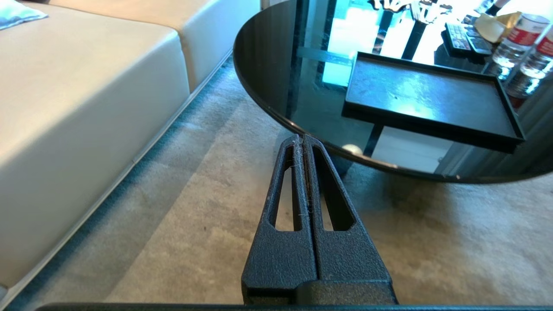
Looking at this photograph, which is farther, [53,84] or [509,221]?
[509,221]

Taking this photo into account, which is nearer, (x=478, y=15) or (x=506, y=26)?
(x=506, y=26)

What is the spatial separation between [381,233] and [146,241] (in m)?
0.733

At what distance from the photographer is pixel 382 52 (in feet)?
2.666

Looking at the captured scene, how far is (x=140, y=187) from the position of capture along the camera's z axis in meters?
0.988

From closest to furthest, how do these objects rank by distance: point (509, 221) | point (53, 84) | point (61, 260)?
point (53, 84), point (61, 260), point (509, 221)

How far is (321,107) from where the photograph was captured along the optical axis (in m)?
0.623

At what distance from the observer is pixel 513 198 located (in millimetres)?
1020

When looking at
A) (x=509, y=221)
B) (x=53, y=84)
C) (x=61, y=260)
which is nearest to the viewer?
(x=53, y=84)

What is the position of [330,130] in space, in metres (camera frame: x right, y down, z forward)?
(0.111, -0.064, 0.576)

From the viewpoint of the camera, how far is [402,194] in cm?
101.0

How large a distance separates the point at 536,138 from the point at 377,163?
36.3cm

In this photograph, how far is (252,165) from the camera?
1083 millimetres

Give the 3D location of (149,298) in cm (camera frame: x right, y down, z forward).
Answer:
(-32.8, 35.3, 72.6)

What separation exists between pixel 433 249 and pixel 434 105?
1.588 ft

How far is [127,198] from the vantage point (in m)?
0.953

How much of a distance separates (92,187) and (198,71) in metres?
0.617

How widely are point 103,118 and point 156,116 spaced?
0.782 ft

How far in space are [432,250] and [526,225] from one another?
0.376m

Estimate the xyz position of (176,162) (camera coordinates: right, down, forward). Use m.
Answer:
(-0.383, 0.003, 1.083)

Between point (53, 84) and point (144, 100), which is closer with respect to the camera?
point (53, 84)

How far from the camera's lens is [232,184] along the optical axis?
1017 millimetres

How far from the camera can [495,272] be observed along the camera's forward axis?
2.737 ft
